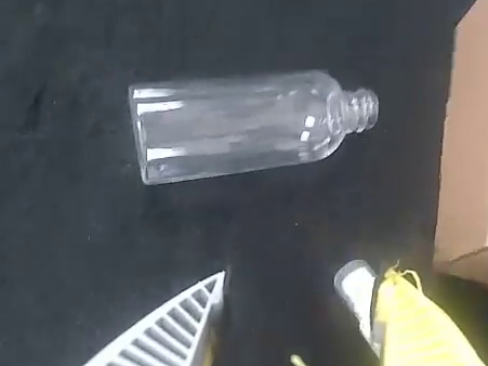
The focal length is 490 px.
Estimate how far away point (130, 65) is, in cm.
25.2
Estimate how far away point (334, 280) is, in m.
0.23
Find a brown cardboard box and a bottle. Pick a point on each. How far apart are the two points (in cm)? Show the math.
Brown cardboard box: at (479, 234), depth ≈ 20.9 cm
Bottle: at (200, 129), depth ≈ 21.1 cm
Gap across the image ≈ 12.7 cm
Depth gap = 21.1 − 20.9 = 0.2 cm
Straight-line distance = √(gap across the image² + depth gap²) = √(12.7² + 0.2²) = 12.7 cm
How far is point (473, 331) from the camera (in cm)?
24.0
